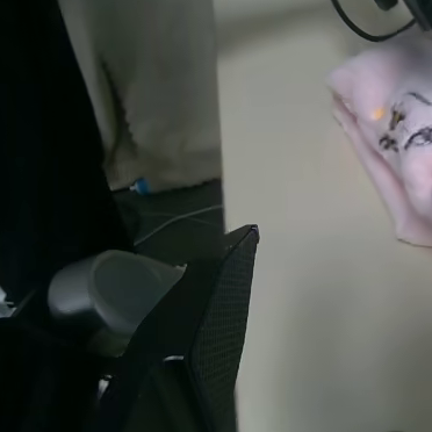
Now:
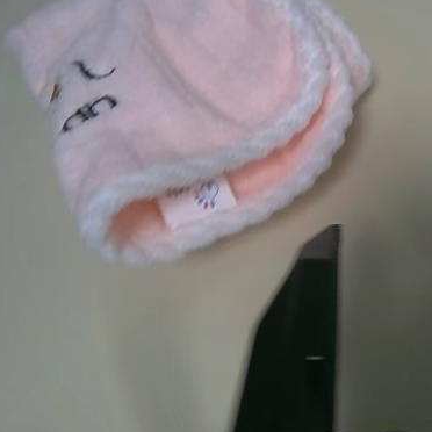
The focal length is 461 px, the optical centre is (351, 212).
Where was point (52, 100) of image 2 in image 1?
[395, 122]
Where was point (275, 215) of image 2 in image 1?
out of view
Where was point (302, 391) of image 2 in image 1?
on the gripper
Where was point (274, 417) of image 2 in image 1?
on the gripper
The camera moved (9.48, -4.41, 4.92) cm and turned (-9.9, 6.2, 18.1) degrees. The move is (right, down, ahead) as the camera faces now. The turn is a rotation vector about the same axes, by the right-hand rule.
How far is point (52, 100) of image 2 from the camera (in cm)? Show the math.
In image 1: (395, 122)
Lens distortion: small
Corrected for the turn = (395, 122) rotated by (9.9, -6.2, -18.1) degrees = (302, 35)
Shift in x = 302 - 52 = 250 px
Pixels from centre = 302 - 351 = -49 px
Depth = (focal length * move right - pixels from centre * move ahead) / shift = (461 * 9.48 - (-49) * 4.92) / 250 = (4370.28 - (-241.08)) / 250 = 4611.36 / 250 = 18.4 cm
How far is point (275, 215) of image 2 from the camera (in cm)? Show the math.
In image 1: out of view, so can't triangulate
Depth by eye ~ 18.8 cm
